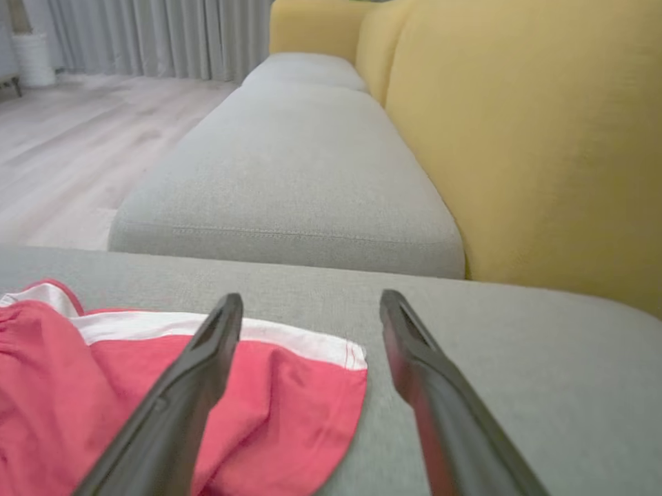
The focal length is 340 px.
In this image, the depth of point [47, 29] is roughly 279.5 centimeters.
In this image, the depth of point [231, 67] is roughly 319.9 centimeters.
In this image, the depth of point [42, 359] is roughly 17.7 centimeters.
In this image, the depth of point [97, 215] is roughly 109.1 centimeters.
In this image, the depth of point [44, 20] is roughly 275.5 centimeters.
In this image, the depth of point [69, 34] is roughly 291.7 centimeters.
